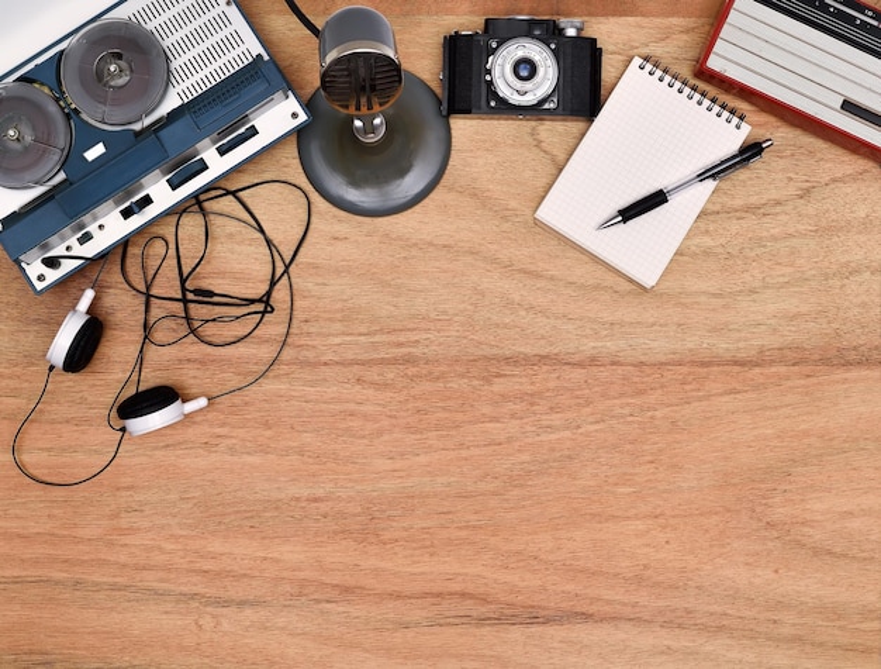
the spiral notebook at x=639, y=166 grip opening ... 10.1cm
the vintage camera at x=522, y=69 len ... 11.6cm
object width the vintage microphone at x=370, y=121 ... 10.6cm
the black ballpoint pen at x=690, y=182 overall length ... 14.5cm
